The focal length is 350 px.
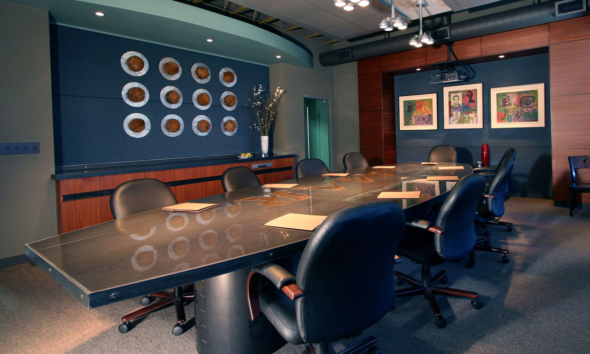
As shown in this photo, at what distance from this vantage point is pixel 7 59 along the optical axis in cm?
357

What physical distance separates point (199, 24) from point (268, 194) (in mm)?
2624

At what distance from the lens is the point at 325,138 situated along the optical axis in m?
8.11

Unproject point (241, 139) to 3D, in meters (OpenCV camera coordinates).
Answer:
(-0.98, -0.69, 6.43)

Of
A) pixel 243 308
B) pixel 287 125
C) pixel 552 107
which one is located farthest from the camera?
pixel 287 125

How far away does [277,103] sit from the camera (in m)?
6.77

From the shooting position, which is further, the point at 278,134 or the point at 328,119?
the point at 328,119

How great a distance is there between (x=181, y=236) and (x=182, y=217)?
49 cm

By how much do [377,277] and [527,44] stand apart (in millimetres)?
5831

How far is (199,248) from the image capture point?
5.16 ft

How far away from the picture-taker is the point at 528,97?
616 cm

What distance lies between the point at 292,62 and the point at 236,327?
572 centimetres

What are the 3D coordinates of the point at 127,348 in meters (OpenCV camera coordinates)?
(-1.02, 1.04, 2.13)

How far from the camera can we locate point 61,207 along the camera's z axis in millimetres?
3740

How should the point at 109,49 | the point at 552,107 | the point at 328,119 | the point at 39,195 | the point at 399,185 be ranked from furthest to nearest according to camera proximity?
the point at 328,119 > the point at 552,107 > the point at 109,49 > the point at 39,195 > the point at 399,185

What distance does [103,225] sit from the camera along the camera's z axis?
2.14m

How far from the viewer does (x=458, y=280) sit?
9.71 feet

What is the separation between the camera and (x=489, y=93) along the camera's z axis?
6.52m

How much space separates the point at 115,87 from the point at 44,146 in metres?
1.24

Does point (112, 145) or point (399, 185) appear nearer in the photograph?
point (399, 185)

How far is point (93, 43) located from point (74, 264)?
402cm

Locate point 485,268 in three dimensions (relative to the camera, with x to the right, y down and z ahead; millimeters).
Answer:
(1728, 832, 3197)

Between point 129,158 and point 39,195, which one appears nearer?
point 39,195
